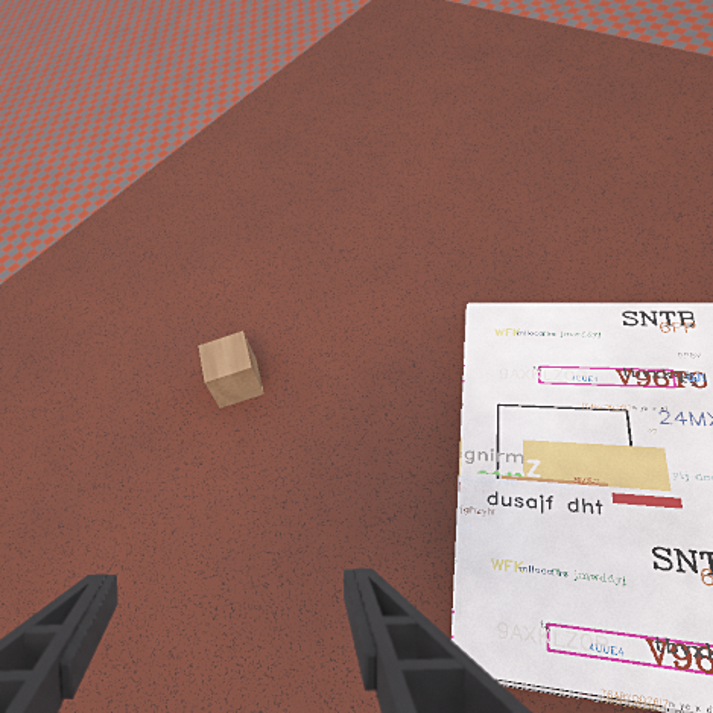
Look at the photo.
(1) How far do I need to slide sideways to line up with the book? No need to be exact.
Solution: 7 inches to the right
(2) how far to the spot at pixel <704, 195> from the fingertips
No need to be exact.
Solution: ~17 inches
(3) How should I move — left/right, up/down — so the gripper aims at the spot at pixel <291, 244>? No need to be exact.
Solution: 1 inch to the right / 4 inches up
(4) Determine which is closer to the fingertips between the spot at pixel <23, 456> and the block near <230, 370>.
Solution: The block near <230, 370>
